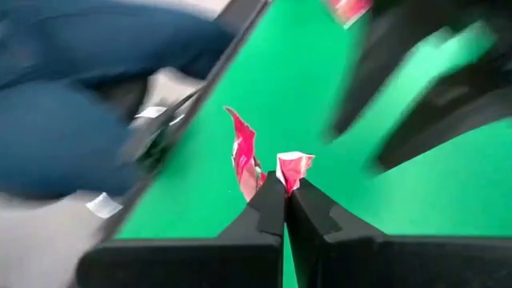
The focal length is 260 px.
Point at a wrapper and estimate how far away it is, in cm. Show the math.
Location: (292, 170)
Endpoints: (276, 174), (306, 174)
Apparent size = 306 - 276 = 30 px
Actual size ≈ 1.2 cm
Distance from the camera = focal length * actual size / apparent size = 260 * 1.2 / 30 = 10.4 cm
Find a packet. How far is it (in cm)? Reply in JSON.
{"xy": [243, 160], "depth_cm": 14.2}
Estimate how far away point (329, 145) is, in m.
0.319
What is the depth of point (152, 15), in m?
0.545
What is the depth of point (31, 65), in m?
0.469
